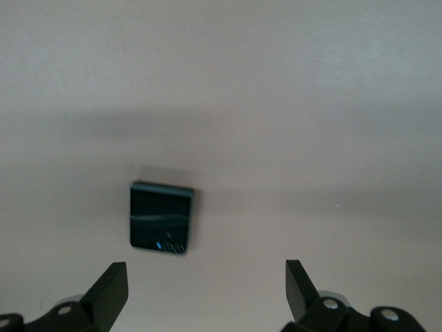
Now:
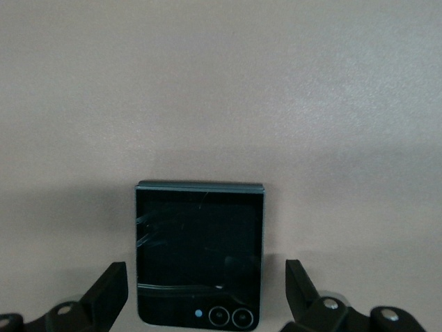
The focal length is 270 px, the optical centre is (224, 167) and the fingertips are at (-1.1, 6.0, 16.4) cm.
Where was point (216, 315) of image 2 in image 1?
[165, 245]
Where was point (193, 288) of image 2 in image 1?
[156, 232]
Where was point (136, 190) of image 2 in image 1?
[131, 189]
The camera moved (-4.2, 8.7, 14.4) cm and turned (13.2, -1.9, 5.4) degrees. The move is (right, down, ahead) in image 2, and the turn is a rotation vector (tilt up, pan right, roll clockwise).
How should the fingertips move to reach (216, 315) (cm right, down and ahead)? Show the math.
In image 1: (165, 245)
Lens distortion: small
With the camera's turn undone = (165, 245) rotated by (-13.2, 1.9, -5.4) degrees = (180, 323)
Disparity in x = 180 - 216 = -36 px
Pixels from centre = 180 - 224 = -44 px
Depth = (focal length * move right - pixels from centre * move ahead) / disparity = (270 * (-4.2) - (-44) * 14.4) / (-36) = (-1134 - (-633.6)) / (-36) = -500.4 / (-36) = 13.9 cm
Right of the camera = (x - centre x) * depth / focal length = (216 - 224) * 13.9 / 270 = -0.4 cm
Down from the camera = (y - centre y) * depth / focal length = (315 - 167) * 13.9 / 270 = 7.6 cm
Offset = (right, down, depth) - fingertips = (-0.4, 7.6, 13.9) - (-1.1, 6.0, 16.4) = (0.7, 1.6, -2.5) cm
Between the fingers? maybe
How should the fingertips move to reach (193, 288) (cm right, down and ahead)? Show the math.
In image 1: (156, 232)
Lens distortion: small
With the camera's turn undone = (156, 232) rotated by (-13.2, 1.9, -5.4) degrees = (170, 309)
Disparity in x = 170 - 193 = -23 px
Pixels from centre = 170 - 224 = -54 px
Depth = (focal length * move right - pixels from centre * move ahead) / disparity = (270 * (-4.2) - (-54) * 14.4) / (-23) = (-1134 - (-777.6)) / (-23) = -356.4 / (-23) = 15.5 cm
Right of the camera = (x - centre x) * depth / focal length = (193 - 224) * 15.5 / 270 = -1.8 cm
Down from the camera = (y - centre y) * depth / focal length = (288 - 167) * 15.5 / 270 = 6.9 cm
Offset = (right, down, depth) - fingertips = (-1.8, 6.9, 15.5) - (-1.1, 6.0, 16.4) = (-0.7, 0.9, -0.9) cm
Between the fingers? yes
